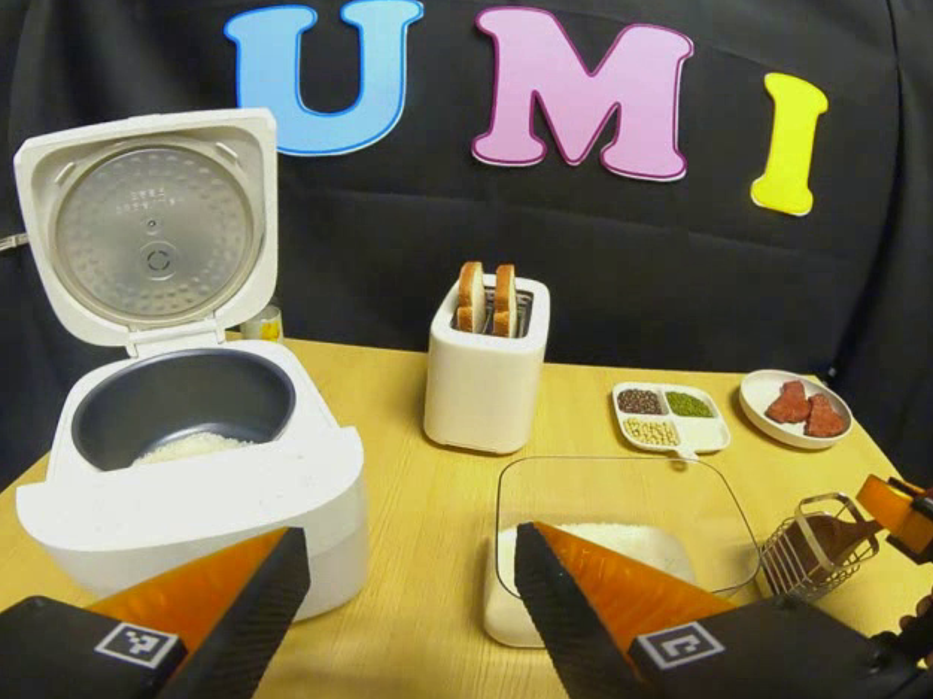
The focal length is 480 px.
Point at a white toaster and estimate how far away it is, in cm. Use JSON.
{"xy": [489, 383], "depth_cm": 46.5}
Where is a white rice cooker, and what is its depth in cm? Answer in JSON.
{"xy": [193, 503], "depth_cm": 21.5}
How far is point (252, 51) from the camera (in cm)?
62.0
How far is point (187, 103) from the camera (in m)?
0.66
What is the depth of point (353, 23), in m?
0.59
